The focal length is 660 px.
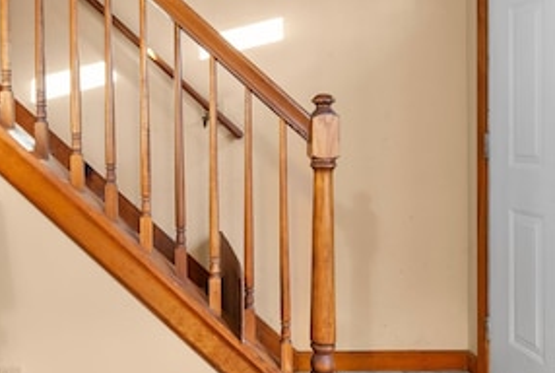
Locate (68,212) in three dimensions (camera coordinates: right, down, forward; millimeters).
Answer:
(-584, 74, 1798)

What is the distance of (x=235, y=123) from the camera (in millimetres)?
3145

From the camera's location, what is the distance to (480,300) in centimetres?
331

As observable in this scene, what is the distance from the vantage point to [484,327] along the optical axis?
330 centimetres

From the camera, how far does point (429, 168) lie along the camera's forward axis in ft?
11.1

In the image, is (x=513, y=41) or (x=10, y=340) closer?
(x=10, y=340)

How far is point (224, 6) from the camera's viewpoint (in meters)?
3.12

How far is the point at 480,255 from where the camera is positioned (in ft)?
10.9

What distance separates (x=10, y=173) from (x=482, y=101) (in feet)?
7.37

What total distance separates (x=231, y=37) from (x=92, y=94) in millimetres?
719

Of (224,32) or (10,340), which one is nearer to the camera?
(10,340)

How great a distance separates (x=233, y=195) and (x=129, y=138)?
566 millimetres

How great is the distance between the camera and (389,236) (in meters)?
3.37

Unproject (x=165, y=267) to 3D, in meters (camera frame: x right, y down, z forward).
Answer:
(-0.33, 0.23, 1.92)

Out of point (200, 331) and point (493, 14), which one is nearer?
point (200, 331)

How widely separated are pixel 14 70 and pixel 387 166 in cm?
184

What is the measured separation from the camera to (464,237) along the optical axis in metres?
3.44

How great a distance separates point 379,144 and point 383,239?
461 millimetres

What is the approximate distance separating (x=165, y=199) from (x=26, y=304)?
52.7 inches

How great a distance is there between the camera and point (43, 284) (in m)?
1.82

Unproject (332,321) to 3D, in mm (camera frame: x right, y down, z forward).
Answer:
(143, 373, 1946)
